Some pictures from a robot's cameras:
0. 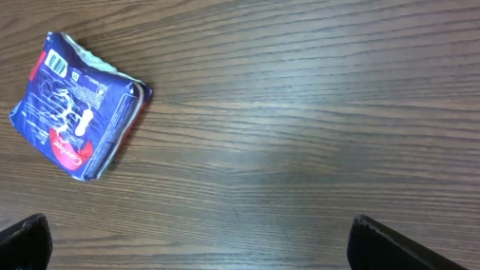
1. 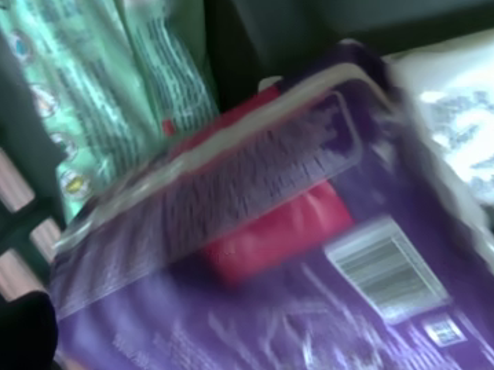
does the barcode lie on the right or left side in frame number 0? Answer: left
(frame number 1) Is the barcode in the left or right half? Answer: right
